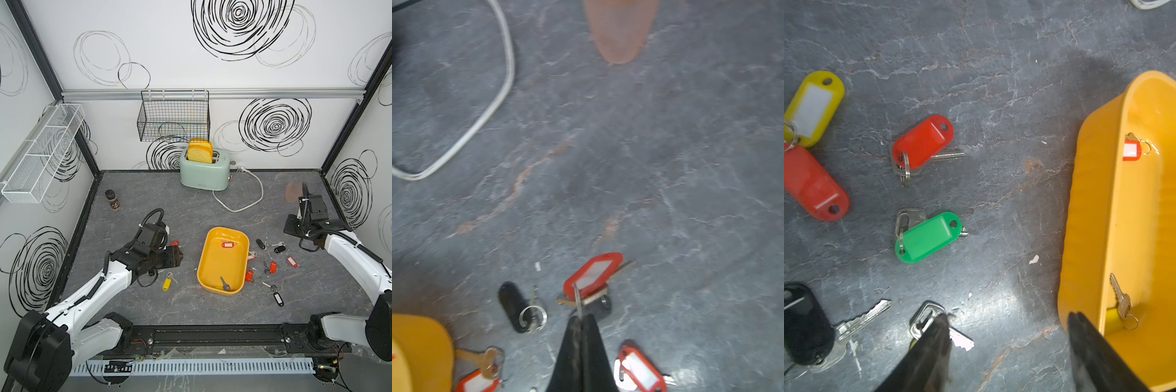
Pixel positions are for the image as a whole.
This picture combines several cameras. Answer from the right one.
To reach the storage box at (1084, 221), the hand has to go right.
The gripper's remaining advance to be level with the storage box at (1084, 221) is 9.5 centimeters.
